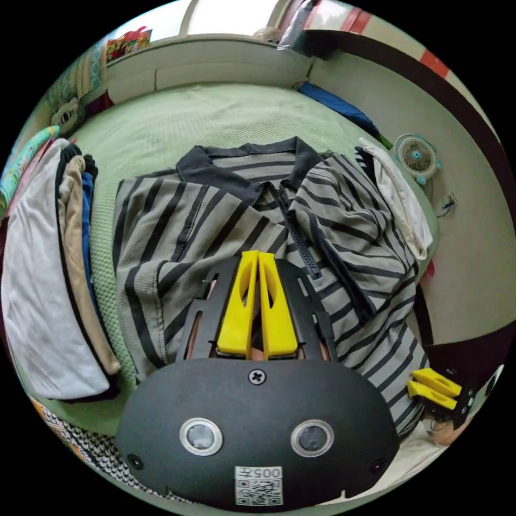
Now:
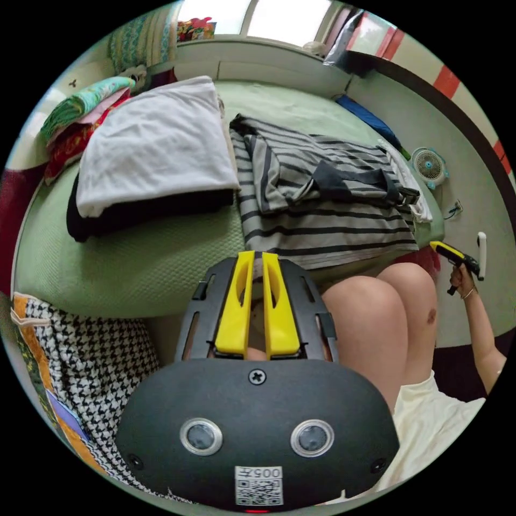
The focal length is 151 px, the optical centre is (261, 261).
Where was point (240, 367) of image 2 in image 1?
on the gripper
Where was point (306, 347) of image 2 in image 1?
on the gripper
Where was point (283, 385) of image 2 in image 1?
on the gripper
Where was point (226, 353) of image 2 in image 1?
on the gripper
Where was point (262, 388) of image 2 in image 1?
on the gripper
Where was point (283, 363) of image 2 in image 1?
on the gripper
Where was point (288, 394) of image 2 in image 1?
on the gripper
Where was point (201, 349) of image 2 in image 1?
on the gripper
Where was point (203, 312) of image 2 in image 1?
on the gripper
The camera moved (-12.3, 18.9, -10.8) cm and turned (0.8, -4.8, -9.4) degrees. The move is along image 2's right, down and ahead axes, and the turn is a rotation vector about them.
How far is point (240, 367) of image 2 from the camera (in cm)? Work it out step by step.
Same point in image 1: it moves with the camera, so can't triangulate
Estimated depth: about 4.9 cm
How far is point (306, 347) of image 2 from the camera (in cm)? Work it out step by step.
Same point in image 1: it moves with the camera, so can't triangulate
Estimated depth: about 6.2 cm
